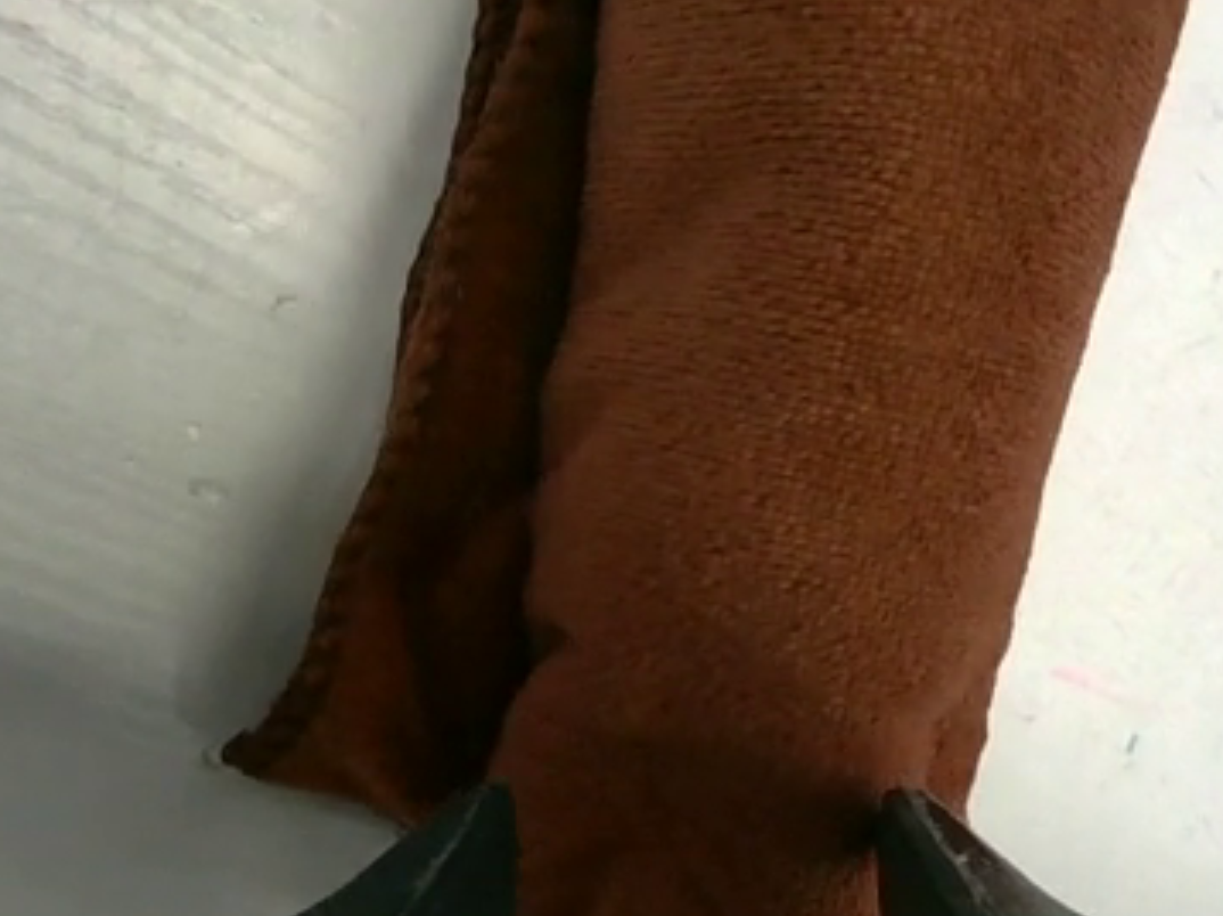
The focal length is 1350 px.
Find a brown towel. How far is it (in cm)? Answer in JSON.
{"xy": [811, 76], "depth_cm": 13.8}
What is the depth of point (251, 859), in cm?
18.7
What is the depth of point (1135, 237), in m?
0.26
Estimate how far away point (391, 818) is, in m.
0.18
